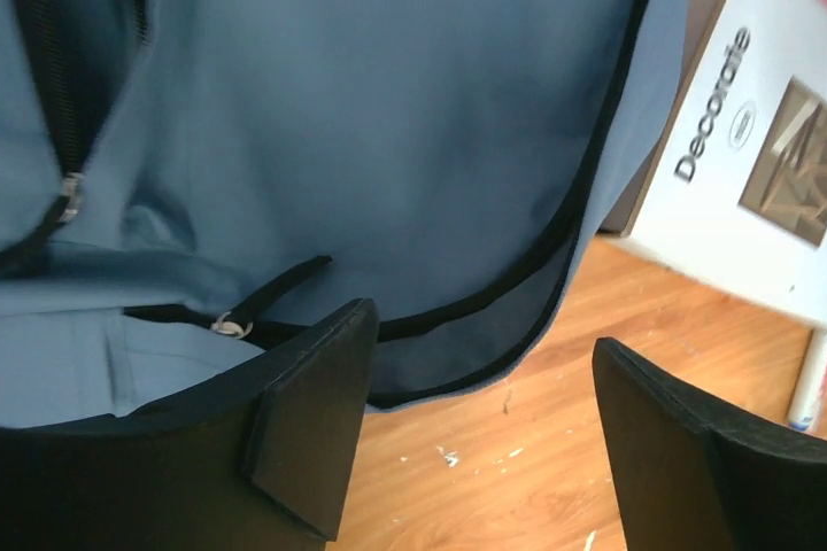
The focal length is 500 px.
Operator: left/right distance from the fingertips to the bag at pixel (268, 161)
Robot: The lateral shift required before the jaws line up with the bag at pixel (268, 161) is 0.092 m left.
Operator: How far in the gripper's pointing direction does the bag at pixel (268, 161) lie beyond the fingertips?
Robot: The bag at pixel (268, 161) lies ahead of the gripper tips, along the gripper axis, by 0.091 m.
